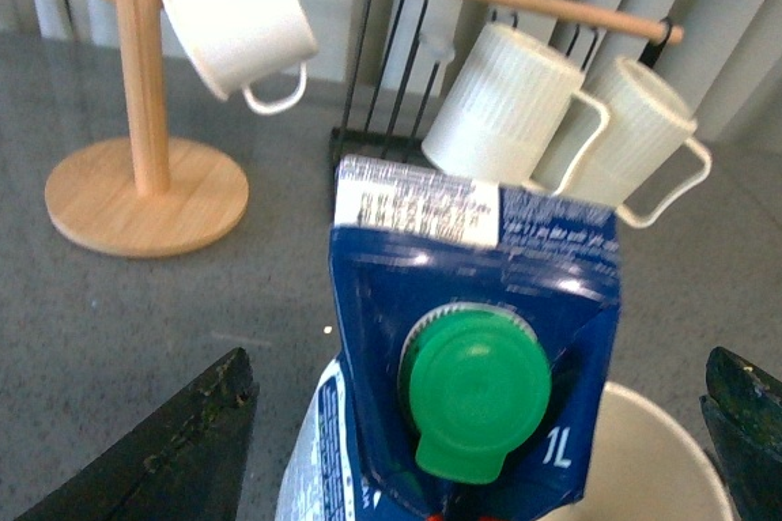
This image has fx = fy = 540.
sideways offset the wooden mug tree at (x=143, y=167) vs gripper
I need it in millimetres. A rough figure will do.
Answer: Left by 191 mm.
In gripper-forward terms, how far away is the wooden mug tree at (x=143, y=167) from the tips? I need it in millimetres. A rough figure will do.
Answer: About 254 mm.
